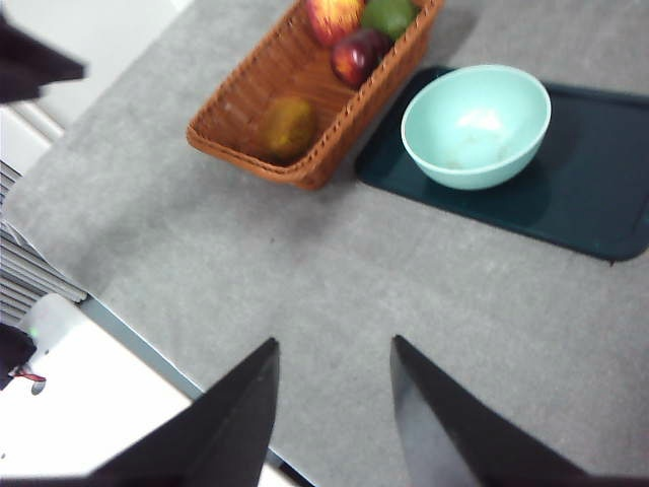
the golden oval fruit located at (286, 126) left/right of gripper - Left
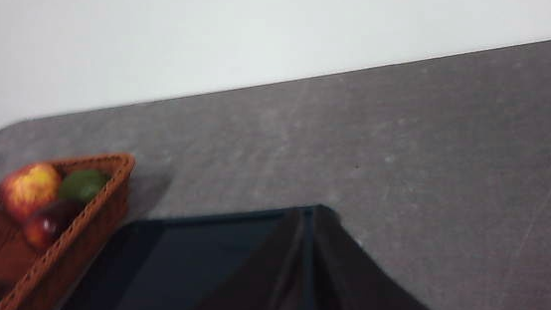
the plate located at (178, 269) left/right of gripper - Left
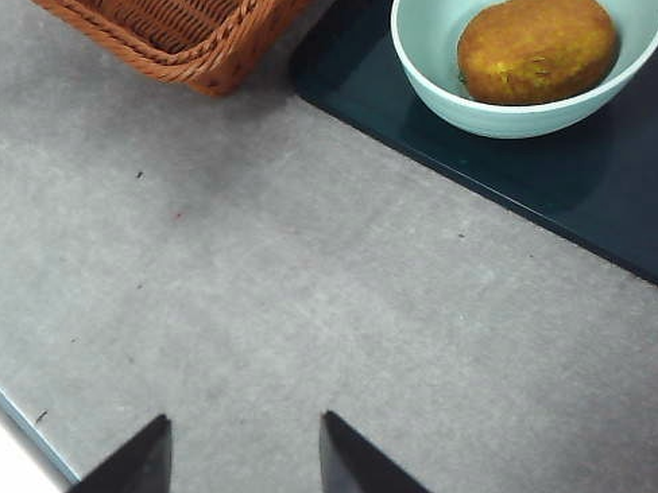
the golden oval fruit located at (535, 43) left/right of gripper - Right
